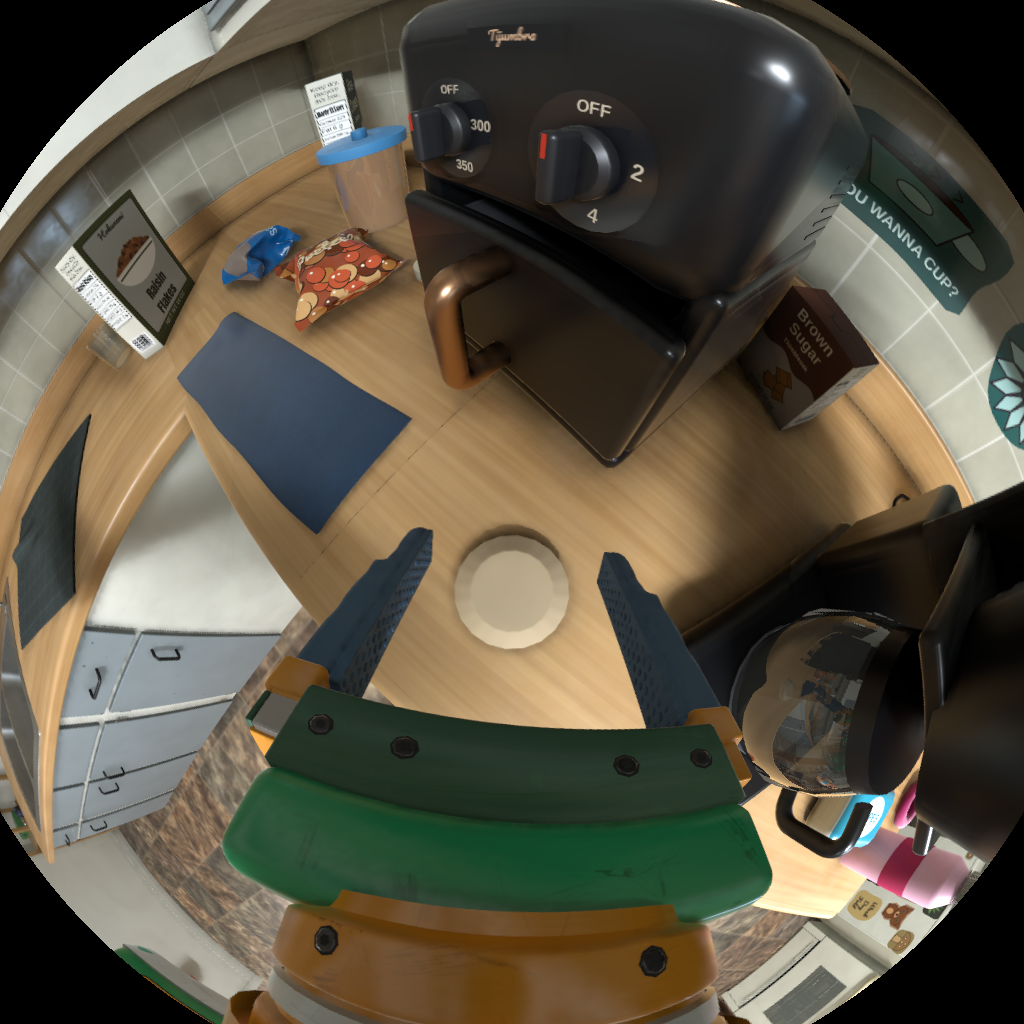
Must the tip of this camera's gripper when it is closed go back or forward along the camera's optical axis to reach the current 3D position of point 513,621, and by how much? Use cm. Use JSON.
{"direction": "forward", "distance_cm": 8.1}

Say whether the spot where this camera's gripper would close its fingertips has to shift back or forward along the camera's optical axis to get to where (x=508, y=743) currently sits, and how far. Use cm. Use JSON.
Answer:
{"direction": "back", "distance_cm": 11.6}

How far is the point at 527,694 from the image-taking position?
0.811 feet

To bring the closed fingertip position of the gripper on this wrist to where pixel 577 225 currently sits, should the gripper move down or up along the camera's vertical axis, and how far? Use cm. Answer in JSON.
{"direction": "up", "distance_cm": 15.5}

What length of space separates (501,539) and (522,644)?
0.263 ft

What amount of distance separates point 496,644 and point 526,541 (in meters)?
0.080

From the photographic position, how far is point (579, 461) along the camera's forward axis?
30.0 centimetres

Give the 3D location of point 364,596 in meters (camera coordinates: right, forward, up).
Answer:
(-0.046, 0.102, -0.026)

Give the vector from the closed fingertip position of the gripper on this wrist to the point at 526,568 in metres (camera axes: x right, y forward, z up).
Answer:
(0.008, 0.092, -0.020)

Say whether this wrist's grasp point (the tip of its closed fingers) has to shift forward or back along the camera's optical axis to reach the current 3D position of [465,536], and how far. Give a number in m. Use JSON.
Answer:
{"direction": "forward", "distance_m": 0.114}

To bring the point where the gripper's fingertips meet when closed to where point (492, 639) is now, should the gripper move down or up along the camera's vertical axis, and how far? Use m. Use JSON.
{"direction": "down", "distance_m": 0.071}

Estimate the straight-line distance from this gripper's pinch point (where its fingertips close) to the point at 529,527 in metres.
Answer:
0.117

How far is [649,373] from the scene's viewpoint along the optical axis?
161 mm

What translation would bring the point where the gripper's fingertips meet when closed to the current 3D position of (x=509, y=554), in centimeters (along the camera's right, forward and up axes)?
(-0.4, 9.4, -1.0)

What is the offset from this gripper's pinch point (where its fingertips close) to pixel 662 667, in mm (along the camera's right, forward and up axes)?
(40, -79, -23)

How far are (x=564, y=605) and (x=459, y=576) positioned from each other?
0.081 metres

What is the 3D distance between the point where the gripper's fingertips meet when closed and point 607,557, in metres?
0.042

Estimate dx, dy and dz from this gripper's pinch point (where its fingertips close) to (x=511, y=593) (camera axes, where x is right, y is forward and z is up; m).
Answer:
(-0.003, 0.086, -0.038)

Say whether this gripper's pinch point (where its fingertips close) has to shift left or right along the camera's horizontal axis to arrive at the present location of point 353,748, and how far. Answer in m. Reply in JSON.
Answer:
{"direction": "left", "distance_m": 0.028}

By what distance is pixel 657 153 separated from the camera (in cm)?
7.3
